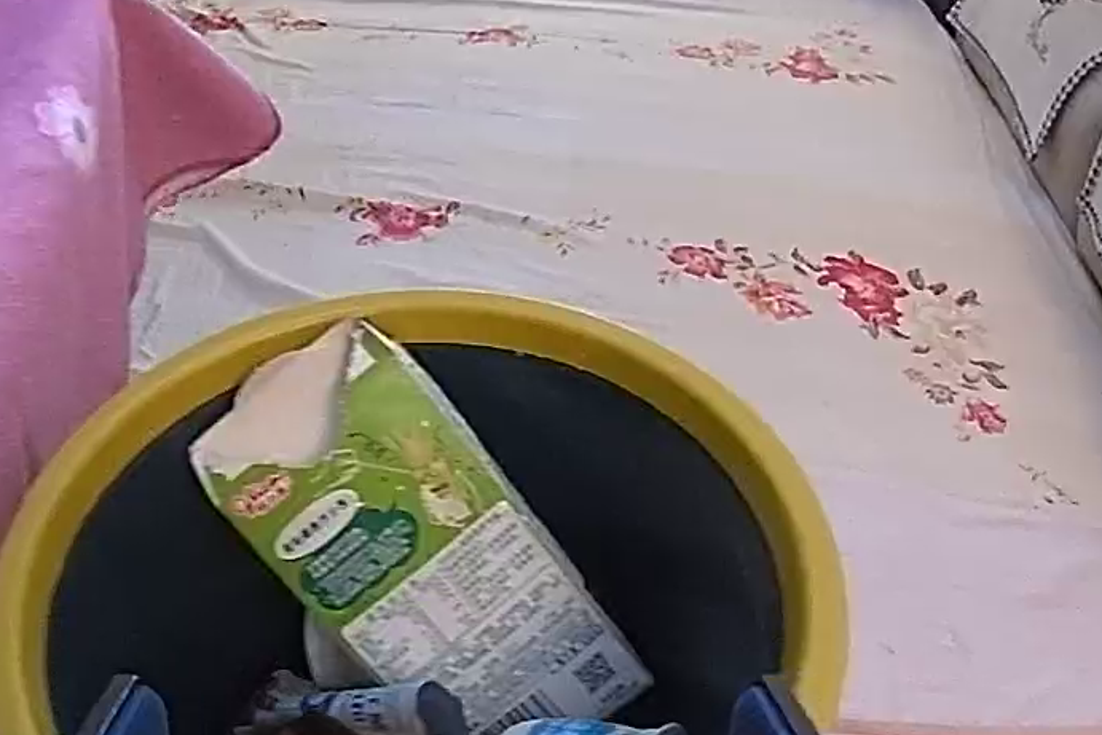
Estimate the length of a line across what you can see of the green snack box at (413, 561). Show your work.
Real size ≈ 7.5 cm
Edges: (333, 629), (507, 482)
Size in the image = √((507 - 333)² + (629 - 482)²) = 228 px
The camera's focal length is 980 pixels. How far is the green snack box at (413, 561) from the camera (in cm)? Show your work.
Distance = focal length × real size / size in the image = 980 × 7.5 / 228 = 32.2 cm
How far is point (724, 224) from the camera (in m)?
1.216
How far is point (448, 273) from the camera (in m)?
1.136
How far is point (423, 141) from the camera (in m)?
1.375
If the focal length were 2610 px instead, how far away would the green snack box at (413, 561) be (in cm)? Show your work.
Distance = focal length × real size / size in the image = 2610 × 7.5 / 228 = 85.9 cm
